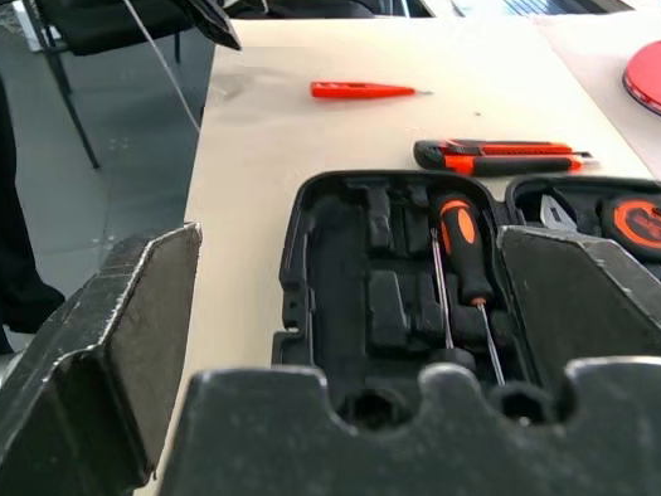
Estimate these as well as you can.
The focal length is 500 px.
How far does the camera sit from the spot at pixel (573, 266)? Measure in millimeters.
77 millimeters
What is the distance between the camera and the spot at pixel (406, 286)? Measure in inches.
12.4 inches
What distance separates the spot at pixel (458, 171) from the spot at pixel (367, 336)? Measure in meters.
0.175 meters
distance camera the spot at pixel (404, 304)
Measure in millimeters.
301 millimeters
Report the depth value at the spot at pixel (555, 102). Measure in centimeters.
47.9 centimeters
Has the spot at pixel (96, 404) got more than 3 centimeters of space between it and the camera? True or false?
True
